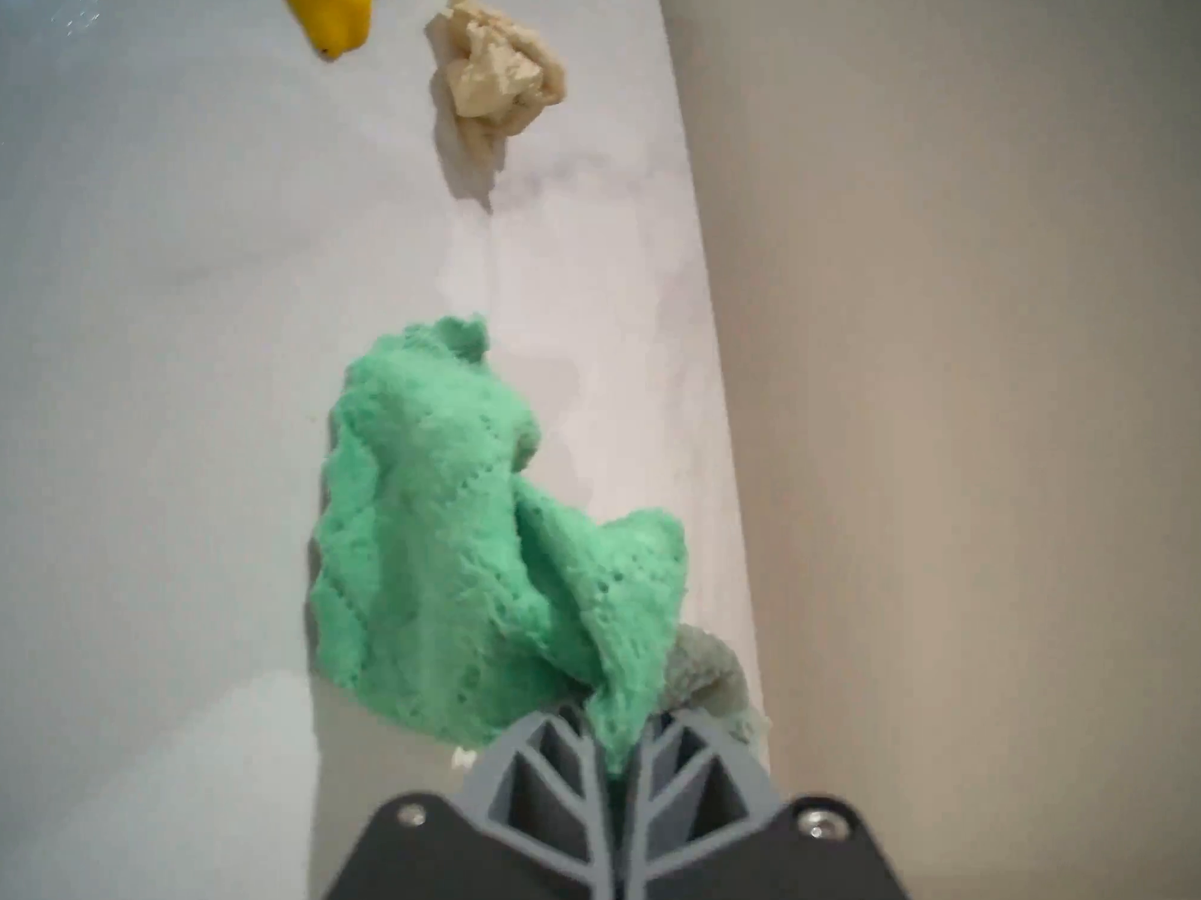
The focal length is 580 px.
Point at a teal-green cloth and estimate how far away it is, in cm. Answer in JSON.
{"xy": [473, 603], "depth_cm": 10.9}
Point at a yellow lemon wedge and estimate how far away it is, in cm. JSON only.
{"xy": [329, 2], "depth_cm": 13.4}
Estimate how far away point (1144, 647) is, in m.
0.82
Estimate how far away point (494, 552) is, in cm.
11.2
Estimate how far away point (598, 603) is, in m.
0.11
